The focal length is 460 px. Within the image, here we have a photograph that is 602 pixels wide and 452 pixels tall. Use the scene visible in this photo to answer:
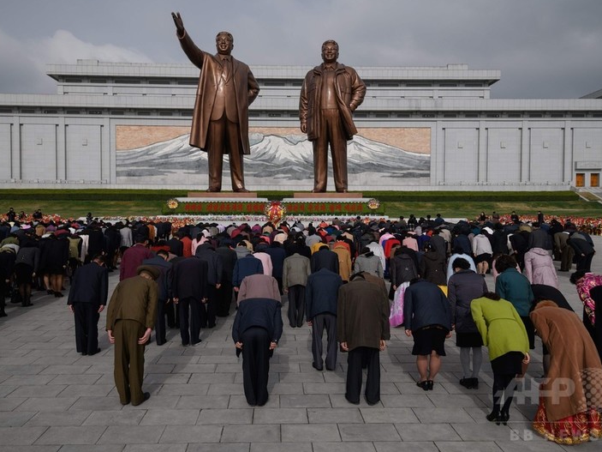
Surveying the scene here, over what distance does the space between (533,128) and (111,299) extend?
4628 centimetres

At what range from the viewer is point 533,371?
5688mm

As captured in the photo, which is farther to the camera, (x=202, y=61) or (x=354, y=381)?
(x=202, y=61)

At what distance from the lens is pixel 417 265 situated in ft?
27.2

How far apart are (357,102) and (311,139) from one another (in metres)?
2.43

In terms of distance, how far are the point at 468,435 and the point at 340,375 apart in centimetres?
172

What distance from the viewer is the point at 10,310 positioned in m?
8.61

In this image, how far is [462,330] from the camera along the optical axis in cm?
499

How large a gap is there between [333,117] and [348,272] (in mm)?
11796

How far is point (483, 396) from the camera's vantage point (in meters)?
4.84

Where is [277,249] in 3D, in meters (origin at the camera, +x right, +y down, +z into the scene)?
(-0.44, 0.42, 8.47)

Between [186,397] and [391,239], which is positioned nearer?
[186,397]

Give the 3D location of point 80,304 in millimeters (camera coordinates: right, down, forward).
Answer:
(-2945, 1042, 6102)

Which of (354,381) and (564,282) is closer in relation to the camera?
(354,381)

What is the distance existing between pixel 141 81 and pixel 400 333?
45.0m

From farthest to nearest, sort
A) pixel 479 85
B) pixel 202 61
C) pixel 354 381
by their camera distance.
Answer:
pixel 479 85, pixel 202 61, pixel 354 381

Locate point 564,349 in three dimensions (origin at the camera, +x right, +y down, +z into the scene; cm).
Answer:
(215, 101, 387)

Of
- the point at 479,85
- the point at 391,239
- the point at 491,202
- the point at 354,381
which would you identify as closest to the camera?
the point at 354,381

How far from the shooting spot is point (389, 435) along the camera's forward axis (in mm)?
3974

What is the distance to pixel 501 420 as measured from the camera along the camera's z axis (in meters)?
4.25

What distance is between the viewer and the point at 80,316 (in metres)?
6.04

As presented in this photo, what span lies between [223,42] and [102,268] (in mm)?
13862

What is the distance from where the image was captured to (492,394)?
448cm
